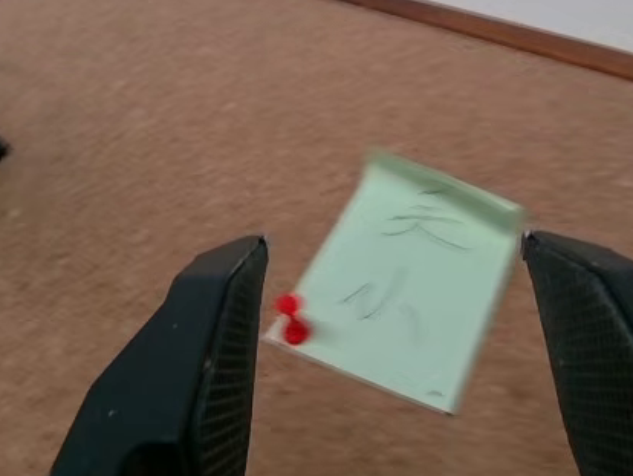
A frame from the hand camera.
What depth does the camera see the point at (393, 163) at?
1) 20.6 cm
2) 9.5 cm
1
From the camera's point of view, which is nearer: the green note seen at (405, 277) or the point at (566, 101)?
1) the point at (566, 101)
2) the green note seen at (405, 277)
2
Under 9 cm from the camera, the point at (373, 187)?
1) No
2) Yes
1
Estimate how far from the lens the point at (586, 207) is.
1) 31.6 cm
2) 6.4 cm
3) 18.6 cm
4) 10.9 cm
3
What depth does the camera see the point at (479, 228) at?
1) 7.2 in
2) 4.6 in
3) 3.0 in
1
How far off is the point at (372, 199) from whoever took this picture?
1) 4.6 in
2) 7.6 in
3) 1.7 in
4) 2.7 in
2
